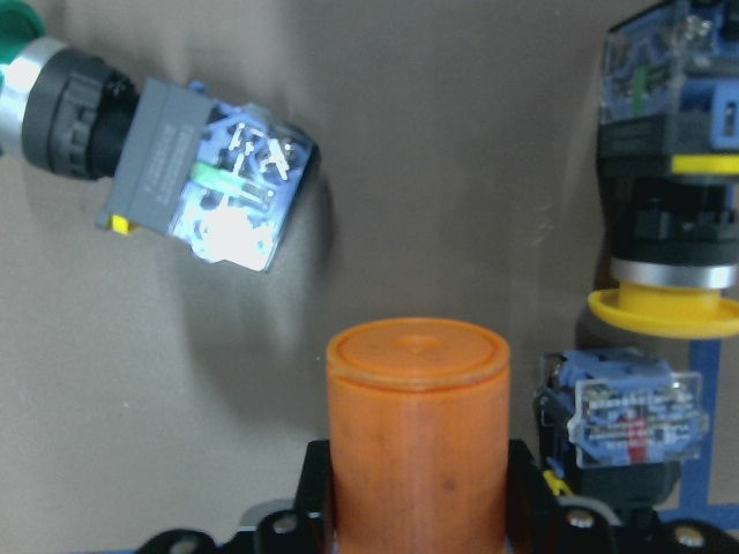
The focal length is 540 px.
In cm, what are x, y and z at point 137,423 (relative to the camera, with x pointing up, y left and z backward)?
(-4.4, 7.1, -16.2)

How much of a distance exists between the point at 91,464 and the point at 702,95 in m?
0.192

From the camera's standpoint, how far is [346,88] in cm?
14.5

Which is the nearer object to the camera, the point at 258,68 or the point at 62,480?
the point at 258,68

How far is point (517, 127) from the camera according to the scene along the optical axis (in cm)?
15.0

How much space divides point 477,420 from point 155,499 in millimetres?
110

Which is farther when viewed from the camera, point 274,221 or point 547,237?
point 547,237

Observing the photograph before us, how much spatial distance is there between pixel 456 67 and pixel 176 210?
0.083 m

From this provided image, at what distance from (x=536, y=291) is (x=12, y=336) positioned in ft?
0.506

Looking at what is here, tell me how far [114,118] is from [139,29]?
0.037m

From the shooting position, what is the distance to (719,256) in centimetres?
12.8

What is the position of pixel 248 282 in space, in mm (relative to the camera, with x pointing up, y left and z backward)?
(-1, 36, -155)

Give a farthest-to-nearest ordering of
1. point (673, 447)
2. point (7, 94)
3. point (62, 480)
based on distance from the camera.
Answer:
point (62, 480)
point (673, 447)
point (7, 94)

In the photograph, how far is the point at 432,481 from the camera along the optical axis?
0.116 meters

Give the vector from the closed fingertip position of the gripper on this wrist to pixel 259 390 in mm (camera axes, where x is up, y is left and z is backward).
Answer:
(24, 47, -2)

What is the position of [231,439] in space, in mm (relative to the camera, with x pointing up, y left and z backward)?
(-49, 43, -165)

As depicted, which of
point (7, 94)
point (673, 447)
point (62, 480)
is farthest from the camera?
point (62, 480)

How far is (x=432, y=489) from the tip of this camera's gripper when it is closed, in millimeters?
46

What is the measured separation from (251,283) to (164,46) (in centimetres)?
6.7

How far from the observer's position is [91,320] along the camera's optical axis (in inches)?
6.10

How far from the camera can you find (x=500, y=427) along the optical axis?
12.5cm

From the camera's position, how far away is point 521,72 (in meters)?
0.147

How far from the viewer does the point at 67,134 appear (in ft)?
0.378

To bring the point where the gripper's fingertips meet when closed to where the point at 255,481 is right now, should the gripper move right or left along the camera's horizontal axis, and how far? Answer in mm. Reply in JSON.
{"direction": "left", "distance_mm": 49}

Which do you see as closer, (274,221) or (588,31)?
(274,221)

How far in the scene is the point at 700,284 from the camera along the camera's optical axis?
13.0 cm
